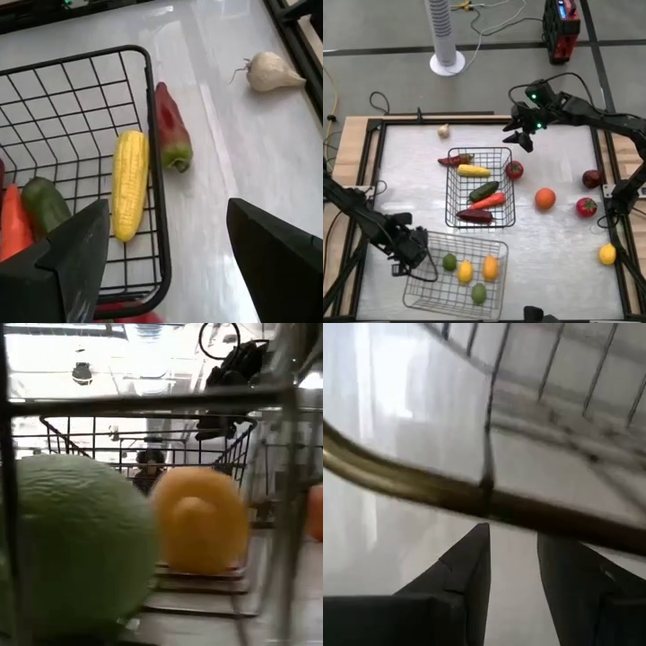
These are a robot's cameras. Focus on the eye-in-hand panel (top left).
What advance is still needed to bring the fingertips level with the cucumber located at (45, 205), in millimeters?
169 mm
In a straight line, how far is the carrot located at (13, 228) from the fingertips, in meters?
0.240 m
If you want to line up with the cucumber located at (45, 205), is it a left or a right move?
Left
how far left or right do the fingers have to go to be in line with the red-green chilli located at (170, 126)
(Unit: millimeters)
Right: 21 mm
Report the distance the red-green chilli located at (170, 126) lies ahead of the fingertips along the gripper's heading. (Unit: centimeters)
22.1 cm
